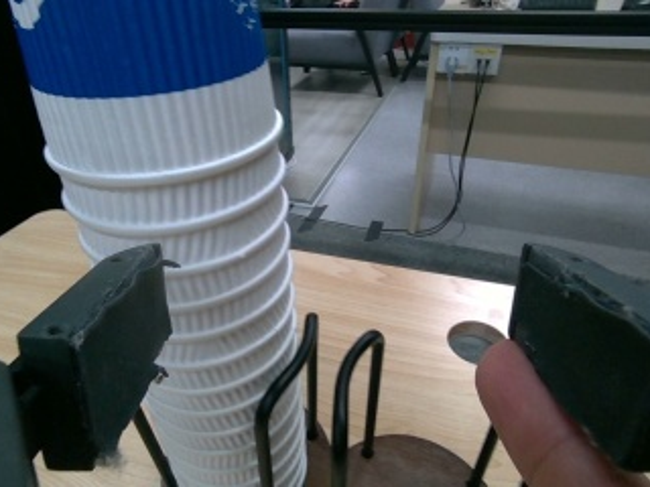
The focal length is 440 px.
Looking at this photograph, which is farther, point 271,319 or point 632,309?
point 271,319

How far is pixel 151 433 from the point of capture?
0.226 m

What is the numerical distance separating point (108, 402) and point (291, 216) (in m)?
1.740

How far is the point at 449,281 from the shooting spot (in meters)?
0.442

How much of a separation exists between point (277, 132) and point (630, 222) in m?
1.978

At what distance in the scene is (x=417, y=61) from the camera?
3673 mm

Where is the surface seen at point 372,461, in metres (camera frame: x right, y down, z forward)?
(0.030, 0.137, 0.278)

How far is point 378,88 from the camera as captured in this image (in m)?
3.122

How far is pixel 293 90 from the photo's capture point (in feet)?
10.593

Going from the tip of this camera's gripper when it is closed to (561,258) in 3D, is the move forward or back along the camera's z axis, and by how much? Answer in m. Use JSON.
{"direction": "back", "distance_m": 0.028}

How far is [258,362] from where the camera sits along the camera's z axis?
6.99 inches

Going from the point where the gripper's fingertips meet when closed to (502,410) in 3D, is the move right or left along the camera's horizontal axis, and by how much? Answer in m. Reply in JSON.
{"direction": "right", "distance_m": 0.031}

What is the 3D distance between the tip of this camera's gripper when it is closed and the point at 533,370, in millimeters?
48

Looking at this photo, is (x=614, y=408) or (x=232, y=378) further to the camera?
(x=232, y=378)

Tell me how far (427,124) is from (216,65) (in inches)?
55.35

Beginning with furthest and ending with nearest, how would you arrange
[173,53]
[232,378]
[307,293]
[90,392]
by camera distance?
[307,293] → [232,378] → [173,53] → [90,392]

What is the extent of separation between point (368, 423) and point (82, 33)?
239 millimetres

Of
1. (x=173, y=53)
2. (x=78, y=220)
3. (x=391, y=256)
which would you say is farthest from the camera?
(x=391, y=256)

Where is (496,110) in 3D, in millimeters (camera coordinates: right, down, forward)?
(514, -400, 1348)

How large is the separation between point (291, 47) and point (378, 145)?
120.0 cm

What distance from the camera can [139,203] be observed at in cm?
12.5

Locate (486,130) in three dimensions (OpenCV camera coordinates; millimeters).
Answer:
(499, -350, 1392)

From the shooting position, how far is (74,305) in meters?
0.070

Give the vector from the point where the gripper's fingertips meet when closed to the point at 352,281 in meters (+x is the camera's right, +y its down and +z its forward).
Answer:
(0.024, 0.031, 0.331)

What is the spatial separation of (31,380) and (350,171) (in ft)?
6.900

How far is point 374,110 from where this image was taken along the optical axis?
9.270ft

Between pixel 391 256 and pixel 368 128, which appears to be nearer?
pixel 391 256
